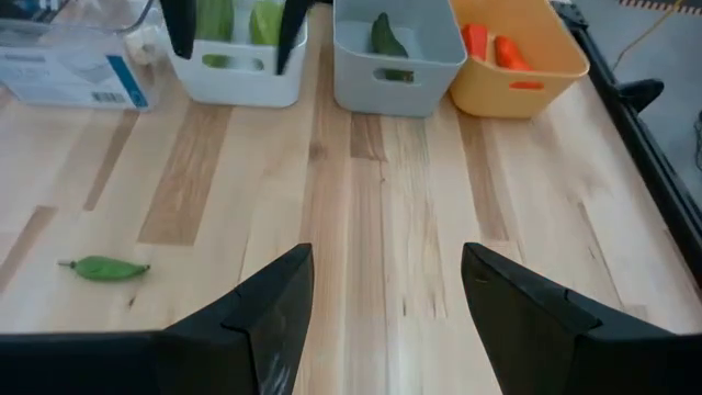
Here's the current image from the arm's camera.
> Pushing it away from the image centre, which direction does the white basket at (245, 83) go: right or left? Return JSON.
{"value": "left"}
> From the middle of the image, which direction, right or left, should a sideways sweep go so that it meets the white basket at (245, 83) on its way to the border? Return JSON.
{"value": "left"}
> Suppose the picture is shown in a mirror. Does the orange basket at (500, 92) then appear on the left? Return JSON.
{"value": "yes"}
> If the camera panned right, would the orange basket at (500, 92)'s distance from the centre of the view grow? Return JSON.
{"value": "no"}
